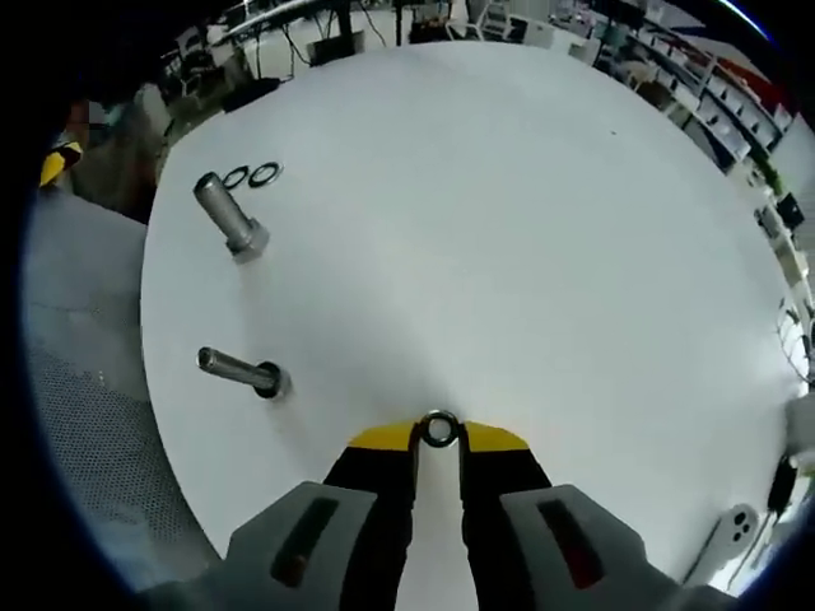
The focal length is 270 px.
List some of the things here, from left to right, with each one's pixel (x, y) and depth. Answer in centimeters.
silver metal bolt: [246, 238]; 14.8 cm
silver metal bolt: [270, 381]; 11.3 cm

